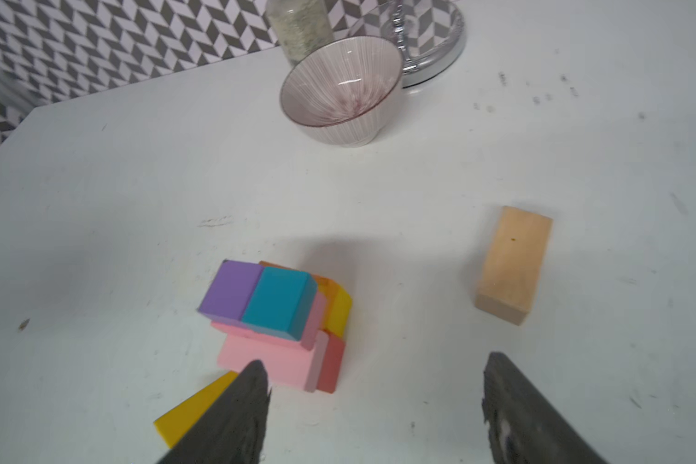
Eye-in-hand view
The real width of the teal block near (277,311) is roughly 3 centimetres.
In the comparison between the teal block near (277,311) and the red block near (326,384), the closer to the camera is the teal block.
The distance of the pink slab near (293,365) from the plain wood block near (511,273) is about 13 centimetres.
